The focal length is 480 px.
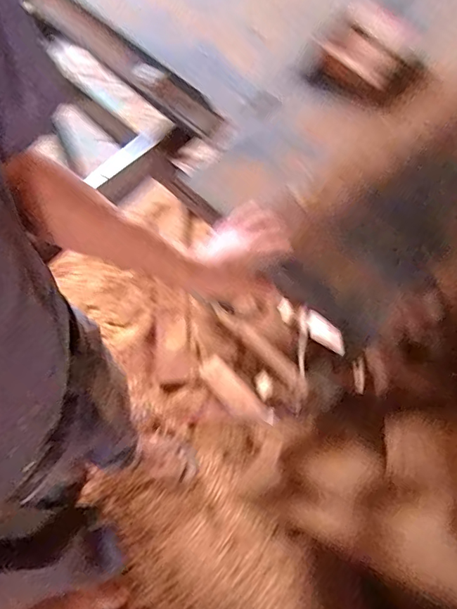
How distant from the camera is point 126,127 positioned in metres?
0.961

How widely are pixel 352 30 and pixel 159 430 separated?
3.395 ft

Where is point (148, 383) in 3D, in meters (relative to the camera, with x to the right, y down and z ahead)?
(-0.228, 0.226, 1.380)

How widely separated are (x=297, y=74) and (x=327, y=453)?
72.4cm

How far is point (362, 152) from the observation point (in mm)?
811

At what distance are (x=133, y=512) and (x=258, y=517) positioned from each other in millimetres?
326

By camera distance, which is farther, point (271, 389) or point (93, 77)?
point (271, 389)

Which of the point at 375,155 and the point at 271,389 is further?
the point at 271,389

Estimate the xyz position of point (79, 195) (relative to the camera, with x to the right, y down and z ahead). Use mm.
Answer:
(-158, -116, 512)

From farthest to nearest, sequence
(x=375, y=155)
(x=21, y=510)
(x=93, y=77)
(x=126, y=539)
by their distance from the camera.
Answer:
(x=126, y=539) > (x=93, y=77) > (x=375, y=155) > (x=21, y=510)

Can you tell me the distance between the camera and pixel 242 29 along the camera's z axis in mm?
932

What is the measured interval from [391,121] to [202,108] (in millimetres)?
311

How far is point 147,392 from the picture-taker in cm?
137.1

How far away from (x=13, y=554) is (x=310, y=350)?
932mm

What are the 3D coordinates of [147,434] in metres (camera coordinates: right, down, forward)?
(-0.222, 0.356, 1.319)

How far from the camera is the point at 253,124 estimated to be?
2.978 feet

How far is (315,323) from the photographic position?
52.27 inches

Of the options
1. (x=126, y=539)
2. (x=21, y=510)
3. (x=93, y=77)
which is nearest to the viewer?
(x=21, y=510)

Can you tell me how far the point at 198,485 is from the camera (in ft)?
4.116

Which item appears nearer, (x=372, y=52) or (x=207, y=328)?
(x=372, y=52)

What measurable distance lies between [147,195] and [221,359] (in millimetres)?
537

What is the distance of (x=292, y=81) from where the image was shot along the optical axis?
2.869 ft

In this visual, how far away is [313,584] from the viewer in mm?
1109
